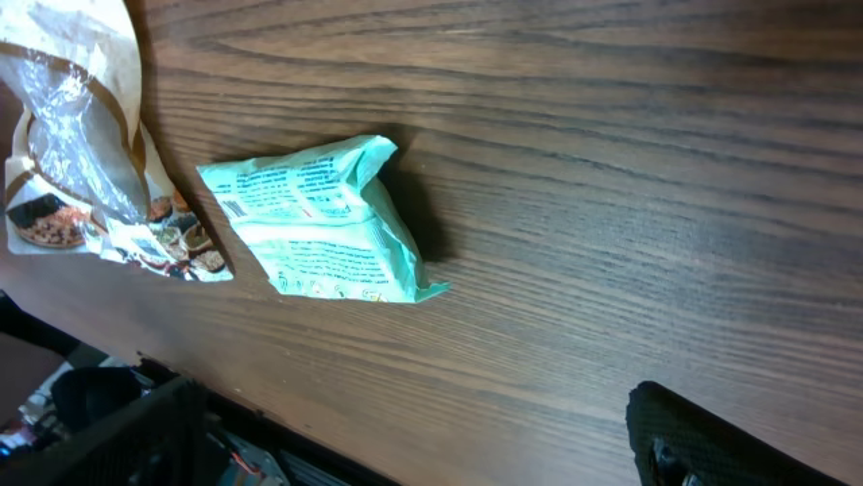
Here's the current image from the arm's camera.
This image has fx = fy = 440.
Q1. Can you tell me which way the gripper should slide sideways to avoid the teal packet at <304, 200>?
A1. Right.

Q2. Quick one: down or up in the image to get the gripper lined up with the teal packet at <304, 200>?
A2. Up.

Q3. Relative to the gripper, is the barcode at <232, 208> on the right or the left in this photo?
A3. Left.

